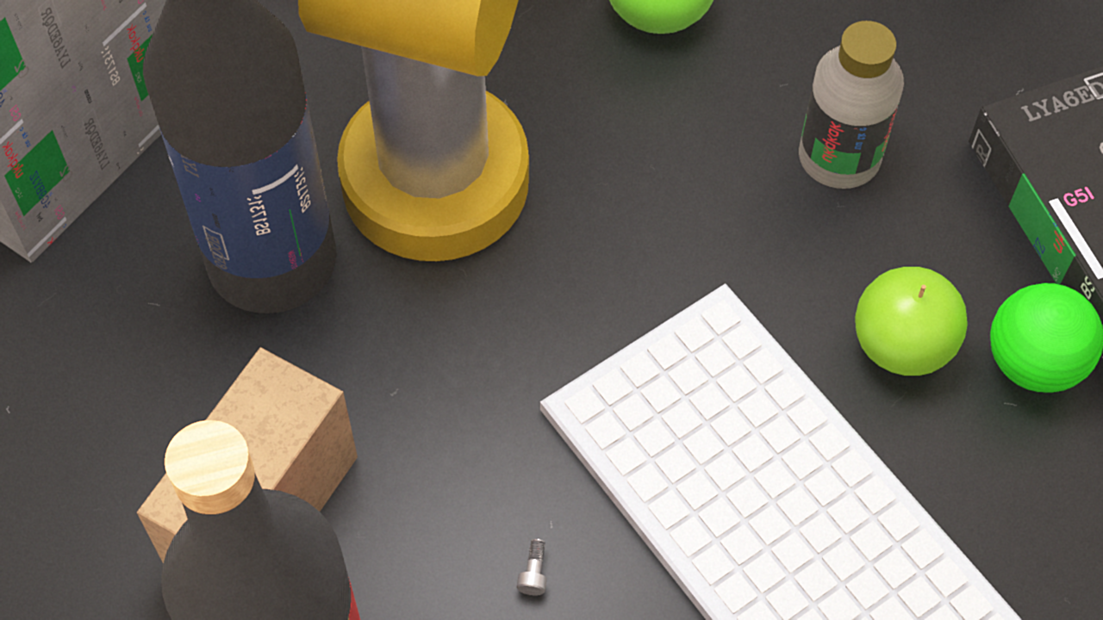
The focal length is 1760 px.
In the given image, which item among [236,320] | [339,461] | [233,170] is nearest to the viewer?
[233,170]

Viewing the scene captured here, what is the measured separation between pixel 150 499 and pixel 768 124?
0.443m

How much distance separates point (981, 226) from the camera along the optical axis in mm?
1044

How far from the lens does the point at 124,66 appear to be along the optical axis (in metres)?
1.002

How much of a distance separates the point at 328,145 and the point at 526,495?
0.854 ft

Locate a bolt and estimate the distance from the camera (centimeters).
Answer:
(532, 574), 92.0 centimeters

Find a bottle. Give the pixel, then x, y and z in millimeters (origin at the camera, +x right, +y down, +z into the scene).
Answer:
[852, 108], at (169, -113, 990)

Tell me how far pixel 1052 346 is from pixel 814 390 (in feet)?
0.423

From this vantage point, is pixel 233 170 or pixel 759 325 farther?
pixel 759 325

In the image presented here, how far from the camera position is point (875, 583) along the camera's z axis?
36.09 inches

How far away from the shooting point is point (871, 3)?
1126 millimetres

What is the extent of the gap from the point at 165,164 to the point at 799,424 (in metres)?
0.410

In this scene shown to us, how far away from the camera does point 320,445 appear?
906 mm

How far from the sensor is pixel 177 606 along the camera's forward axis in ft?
2.367

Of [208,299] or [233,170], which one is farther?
[208,299]

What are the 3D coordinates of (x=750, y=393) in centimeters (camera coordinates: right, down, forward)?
(11.0, 4.6, 97.4)

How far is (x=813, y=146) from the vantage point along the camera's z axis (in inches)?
40.89

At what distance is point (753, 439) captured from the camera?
0.957 m

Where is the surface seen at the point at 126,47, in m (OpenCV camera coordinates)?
(-0.240, -0.148, 0.994)
